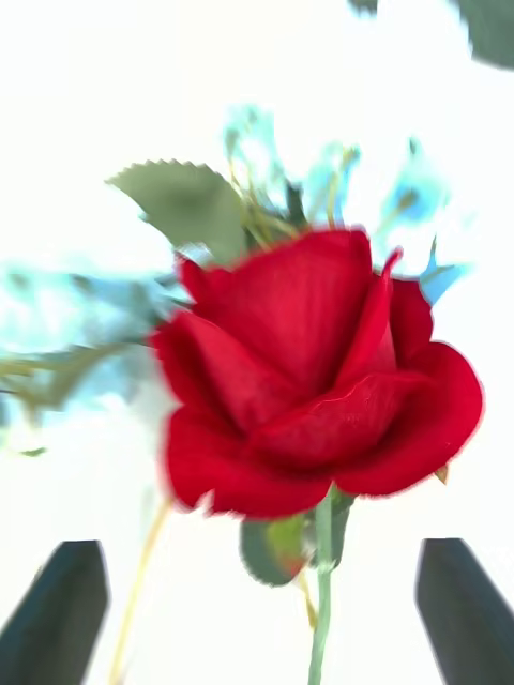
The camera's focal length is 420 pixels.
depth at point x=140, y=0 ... 27.9 centimeters
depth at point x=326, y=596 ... 17.6 centimeters
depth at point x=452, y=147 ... 18.9 centimeters
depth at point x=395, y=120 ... 20.1 centimeters
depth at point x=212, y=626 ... 19.9 centimeters
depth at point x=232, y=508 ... 11.1 centimeters
